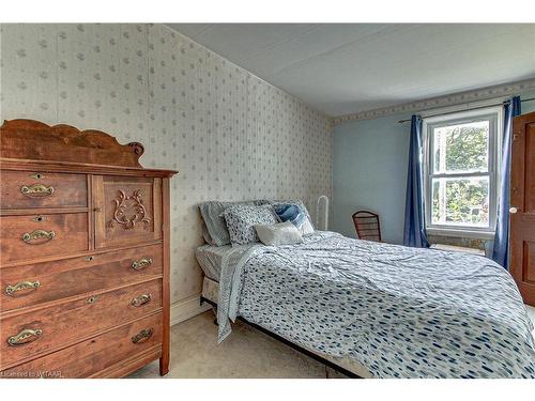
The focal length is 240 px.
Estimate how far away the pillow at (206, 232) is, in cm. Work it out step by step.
Opposite edges: (202, 222), (213, 245)
True span ≈ 24.9 cm
Span in pixels = √((213 − 202)² + (245 − 222)²) = 25 px
Depth = focal length × true span ÷ span in pixels = 240 × 24.9 ÷ 25 = 239.0 cm
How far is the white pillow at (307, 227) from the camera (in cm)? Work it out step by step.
Opposite edges: (306, 217), (313, 232)
True span ≈ 19.6 cm
Span in pixels = √((313 − 306)² + (232 − 217)²) = 17 px
Depth = focal length × true span ÷ span in pixels = 240 × 19.6 ÷ 17 = 276.7 cm
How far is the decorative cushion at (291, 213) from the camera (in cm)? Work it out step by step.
Opposite edges: (272, 207), (305, 218)
True span ≈ 38.4 cm
Span in pixels = √((305 − 272)² + (218 − 207)²) = 35 px
Depth = focal length × true span ÷ span in pixels = 240 × 38.4 ÷ 35 = 263.3 cm
